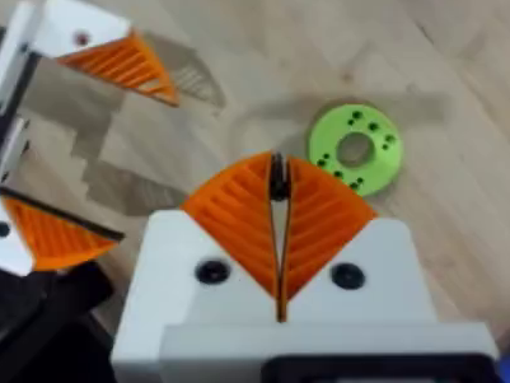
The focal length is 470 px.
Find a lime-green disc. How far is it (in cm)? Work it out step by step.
Position in the image: (346, 120)
Edge pixels: (319, 119), (397, 171)
Span in pixels = √((397 - 319)² + (171 - 119)²) = 94 px
Actual span ≈ 9.0 cm
Distance from the camera = focal length · actual span / span in pixels = 470 · 9.0 / 94 = 45.0 cm
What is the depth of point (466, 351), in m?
0.09
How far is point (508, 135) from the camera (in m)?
0.45
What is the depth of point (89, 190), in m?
0.48
